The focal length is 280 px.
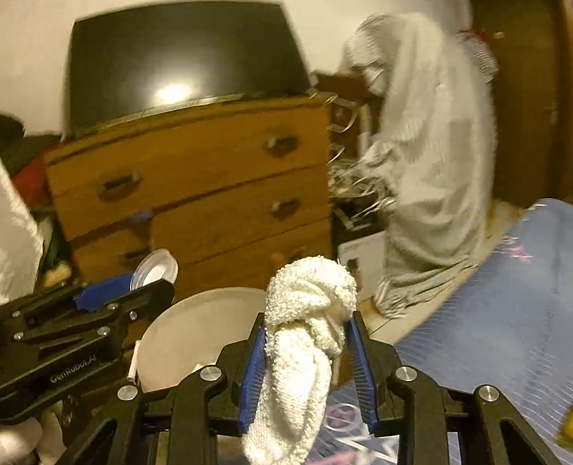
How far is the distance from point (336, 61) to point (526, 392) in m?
1.355

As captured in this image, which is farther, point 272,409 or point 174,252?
point 174,252

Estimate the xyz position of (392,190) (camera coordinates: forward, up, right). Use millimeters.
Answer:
(968, 154, 378)

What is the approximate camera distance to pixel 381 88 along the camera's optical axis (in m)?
1.149

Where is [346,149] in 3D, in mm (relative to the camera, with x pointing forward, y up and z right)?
(1152, 355, 248)

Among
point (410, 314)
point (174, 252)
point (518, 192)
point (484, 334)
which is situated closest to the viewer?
point (484, 334)

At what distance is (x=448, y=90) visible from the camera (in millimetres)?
1006

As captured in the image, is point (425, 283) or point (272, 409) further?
point (425, 283)

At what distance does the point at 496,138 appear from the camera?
5.425 ft

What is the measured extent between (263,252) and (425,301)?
710mm

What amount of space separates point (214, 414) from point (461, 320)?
41.0 centimetres

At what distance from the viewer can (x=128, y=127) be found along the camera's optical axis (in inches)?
19.36

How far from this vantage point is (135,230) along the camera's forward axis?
1.904 feet

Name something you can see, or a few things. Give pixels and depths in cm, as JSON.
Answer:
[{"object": "knotted white cloth", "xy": [304, 348], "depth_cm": 9.9}, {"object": "bin", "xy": [198, 329], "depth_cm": 40.6}]

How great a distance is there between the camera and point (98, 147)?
467 millimetres

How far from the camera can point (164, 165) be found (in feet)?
1.848

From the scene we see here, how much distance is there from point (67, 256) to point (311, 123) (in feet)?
2.346

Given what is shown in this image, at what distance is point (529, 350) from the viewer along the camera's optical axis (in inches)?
10.63
